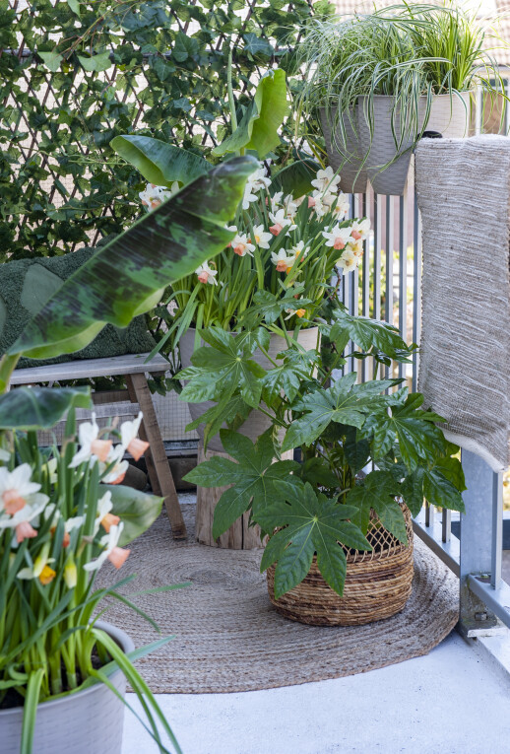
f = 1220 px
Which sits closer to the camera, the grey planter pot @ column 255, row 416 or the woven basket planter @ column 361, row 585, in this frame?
the woven basket planter
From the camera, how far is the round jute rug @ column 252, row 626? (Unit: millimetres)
around 2554 millimetres
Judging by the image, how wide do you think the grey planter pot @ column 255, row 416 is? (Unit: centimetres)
around 29.1 centimetres
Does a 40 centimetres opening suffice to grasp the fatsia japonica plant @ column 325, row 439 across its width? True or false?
false
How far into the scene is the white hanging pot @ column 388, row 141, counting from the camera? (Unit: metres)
around 2.663 metres
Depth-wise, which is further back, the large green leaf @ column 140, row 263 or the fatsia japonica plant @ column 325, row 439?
the fatsia japonica plant
